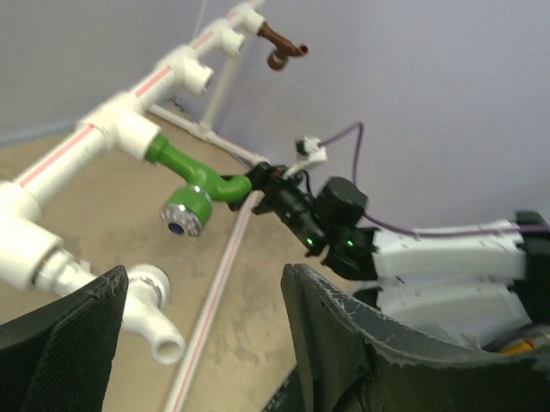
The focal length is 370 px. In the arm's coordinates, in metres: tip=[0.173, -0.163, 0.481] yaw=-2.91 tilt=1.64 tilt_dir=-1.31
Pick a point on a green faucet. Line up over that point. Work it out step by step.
Green faucet: at (187, 209)
Going straight down, the gripper lands at: (161, 367)
Error right in the picture ≈ 0.002 m
Error up in the picture ≈ 0.123 m
Picture right, in the arm's axes = (cos(yaw), sin(yaw)) = (cos(-2.91), sin(-2.91)) = (-0.973, -0.230)
Picture up, in the arm's axes = (-sin(yaw), cos(yaw)) = (0.230, -0.973)
Move = error right × picture right + error up × picture up = 0.002 × (-0.973, -0.230) + 0.123 × (0.230, -0.973) = (0.026, -0.120) m
Target = tip + move = (0.173, -0.163) + (0.026, -0.120) = (0.199, -0.283) m
Length of the move = √(0.026² + (-0.120)²) = 0.123 m
Lined up before the move (within 0.02 m)? 0.123 ≥ 0.02, so no
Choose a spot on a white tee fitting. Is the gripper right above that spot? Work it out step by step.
White tee fitting: at (147, 322)
Going straight down, the gripper lands at: (161, 367)
Error right in the picture ≈ -0.013 m
Error up in the picture ≈ 0.023 m
Picture right, in the arm's axes = (cos(yaw), sin(yaw)) = (cos(-2.91), sin(-2.91)) = (-0.973, -0.230)
Picture up, in the arm's axes = (-sin(yaw), cos(yaw)) = (0.230, -0.973)
Move = error right × picture right + error up × picture up = -0.013 × (-0.973, -0.230) + 0.023 × (0.230, -0.973) = (0.018, -0.019) m
Target = tip + move = (0.173, -0.163) + (0.018, -0.019) = (0.191, -0.182) m
Length of the move = √(0.018² + (-0.019)²) = 0.026 m
Lined up (within 0.02 m)? 0.026 ≥ 0.02, so no
